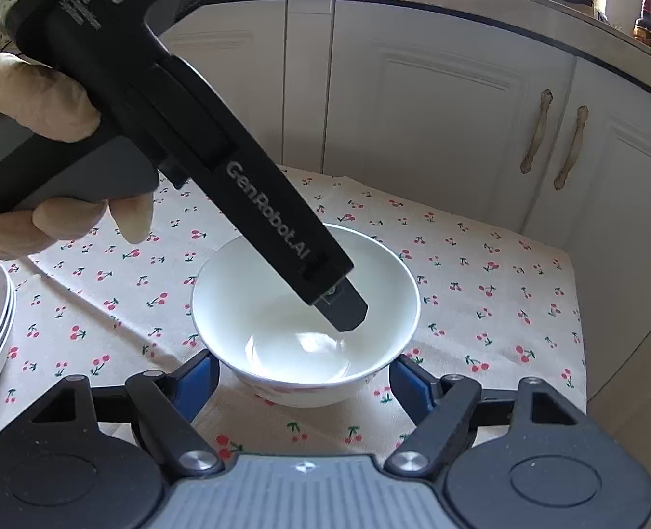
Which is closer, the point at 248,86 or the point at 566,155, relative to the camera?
the point at 566,155

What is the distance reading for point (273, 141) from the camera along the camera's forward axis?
0.66 m

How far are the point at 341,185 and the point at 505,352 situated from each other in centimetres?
25.5

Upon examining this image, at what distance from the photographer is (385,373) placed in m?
0.22

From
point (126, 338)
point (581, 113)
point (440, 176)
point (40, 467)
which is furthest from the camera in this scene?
point (440, 176)

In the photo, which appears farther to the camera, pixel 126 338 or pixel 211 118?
pixel 126 338

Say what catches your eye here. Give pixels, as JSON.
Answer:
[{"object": "white bowl", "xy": [302, 313]}]

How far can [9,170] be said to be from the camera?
0.290 ft

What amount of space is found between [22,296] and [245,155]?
0.30m

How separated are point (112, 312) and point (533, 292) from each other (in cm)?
35.7

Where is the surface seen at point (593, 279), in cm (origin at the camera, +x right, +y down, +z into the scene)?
(48.8, 2.3, 51.6)

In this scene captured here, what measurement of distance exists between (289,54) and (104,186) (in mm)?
543

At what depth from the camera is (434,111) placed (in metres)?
0.51

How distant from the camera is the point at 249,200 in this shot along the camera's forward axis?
0.09 m

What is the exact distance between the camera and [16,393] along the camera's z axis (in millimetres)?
167

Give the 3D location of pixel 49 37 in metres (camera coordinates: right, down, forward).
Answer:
(-0.080, -0.069, 0.066)

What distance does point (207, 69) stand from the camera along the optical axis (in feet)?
2.02

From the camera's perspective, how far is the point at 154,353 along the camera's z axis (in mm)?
212
